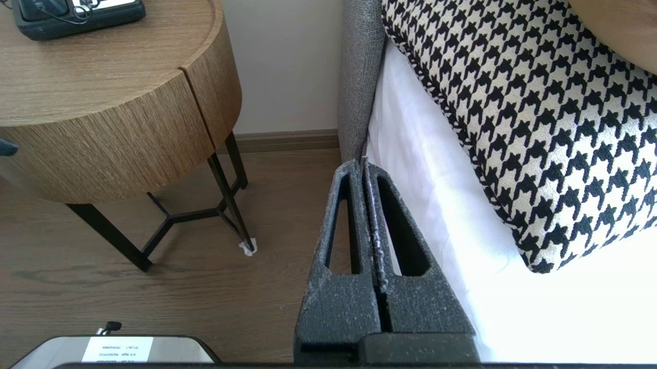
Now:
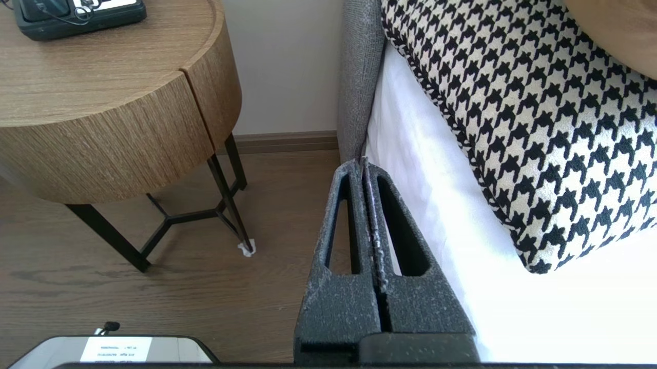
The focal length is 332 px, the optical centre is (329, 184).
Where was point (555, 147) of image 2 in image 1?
[557, 145]
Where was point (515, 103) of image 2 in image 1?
[516, 100]
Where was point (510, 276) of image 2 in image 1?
[513, 275]
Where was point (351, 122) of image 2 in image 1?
[352, 120]
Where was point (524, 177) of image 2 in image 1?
[526, 176]
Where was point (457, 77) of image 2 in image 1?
[458, 74]
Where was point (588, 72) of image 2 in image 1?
[591, 68]
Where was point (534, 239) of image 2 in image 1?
[536, 238]
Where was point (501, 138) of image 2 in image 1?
[502, 136]
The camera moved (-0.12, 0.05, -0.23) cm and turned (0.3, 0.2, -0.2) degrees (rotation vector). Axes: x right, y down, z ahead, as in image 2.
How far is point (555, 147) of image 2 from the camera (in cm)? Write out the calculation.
Same point in image 1: (557, 145)
Lens distortion: small
Corrected for the turn = (557, 145) rotated by (-0.3, -0.2, 0.2) degrees = (555, 148)
Parallax in y = 148 − 147 = 1 px, too small to triangulate
Depth ≈ 24.7 cm
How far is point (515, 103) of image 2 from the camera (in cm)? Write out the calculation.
Same point in image 1: (516, 100)
Lens distortion: small
Corrected for the turn = (516, 100) rotated by (-0.3, -0.2, 0.2) degrees = (515, 103)
Parallax in x = 515 − 515 = 0 px, too small to triangulate
Depth ≈ 26.9 cm
